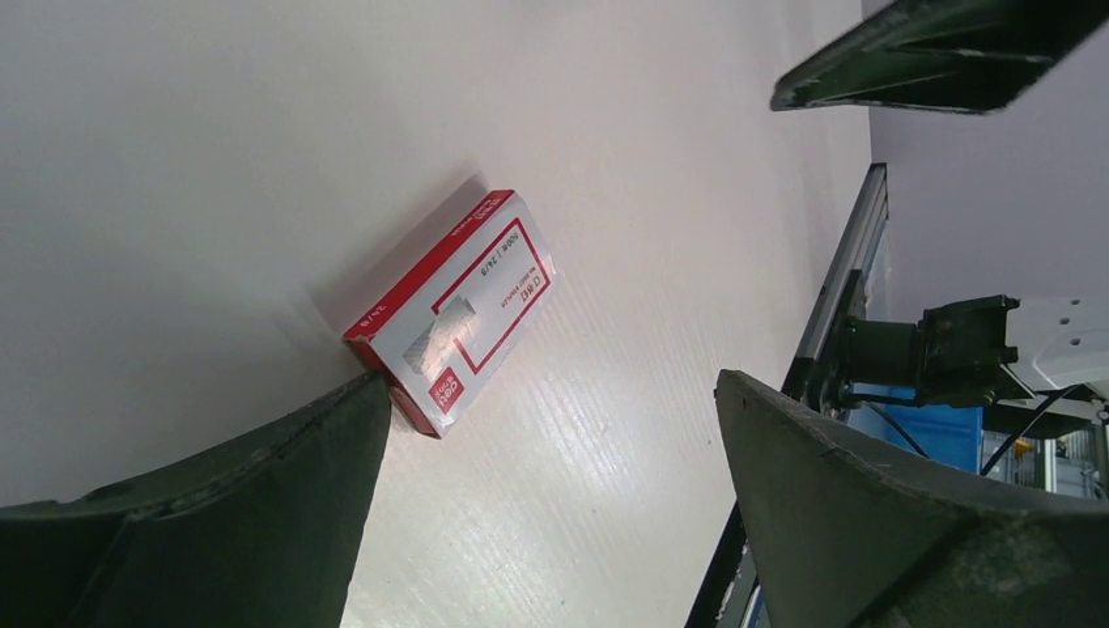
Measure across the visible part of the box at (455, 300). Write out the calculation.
Real span ≈ 3.9 cm
Endpoints: (415, 264), (509, 350)
Apparent span = √((509 - 415)² + (350 - 264)²) = 127 px
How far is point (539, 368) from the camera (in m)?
0.207
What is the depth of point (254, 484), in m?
0.084
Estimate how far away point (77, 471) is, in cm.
10.4
